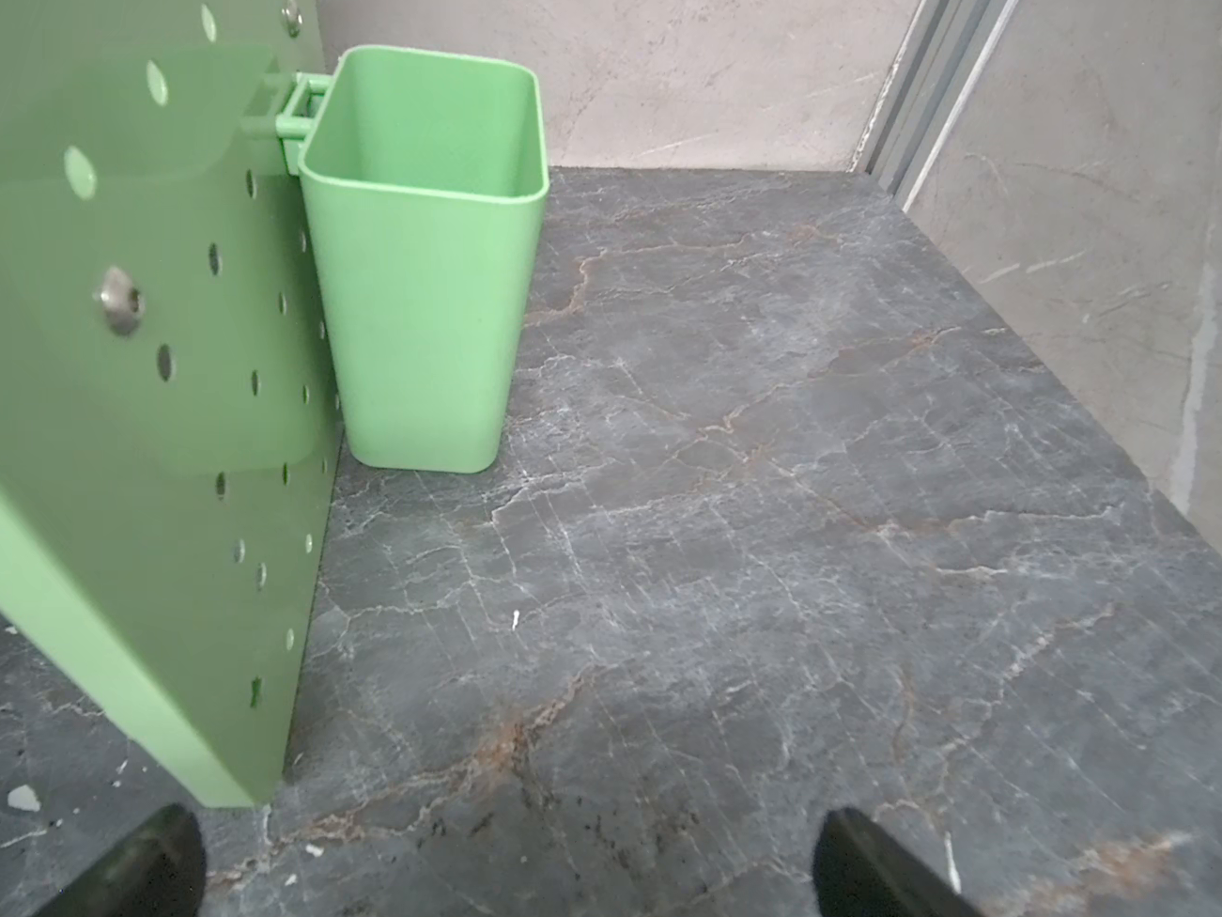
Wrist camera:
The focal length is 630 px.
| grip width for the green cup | 6.2 cm |
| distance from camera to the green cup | 18.0 cm |
